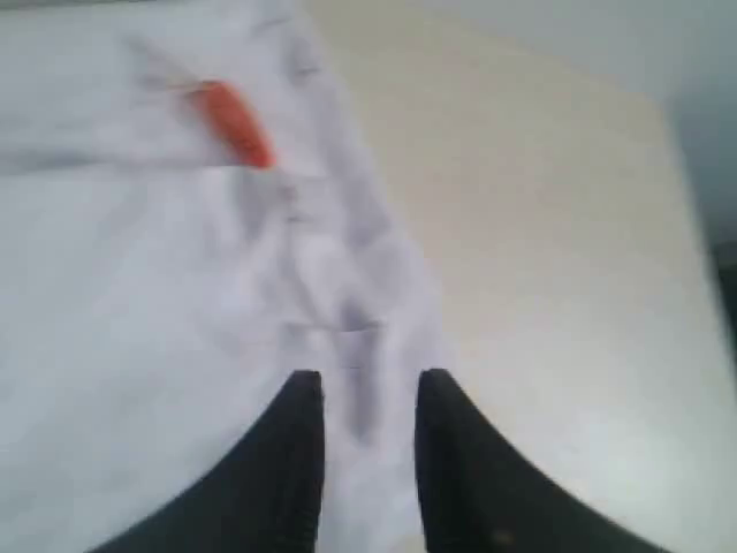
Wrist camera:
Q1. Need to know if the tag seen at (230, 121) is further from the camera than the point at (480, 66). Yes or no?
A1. No

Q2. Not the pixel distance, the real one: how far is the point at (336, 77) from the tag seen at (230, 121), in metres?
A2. 0.072 metres

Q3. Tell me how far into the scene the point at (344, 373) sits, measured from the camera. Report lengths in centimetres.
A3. 26.9 centimetres

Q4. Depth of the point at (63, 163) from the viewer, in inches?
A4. 9.1 inches

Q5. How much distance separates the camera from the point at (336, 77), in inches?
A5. 12.4 inches

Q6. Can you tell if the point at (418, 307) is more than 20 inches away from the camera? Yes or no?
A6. No

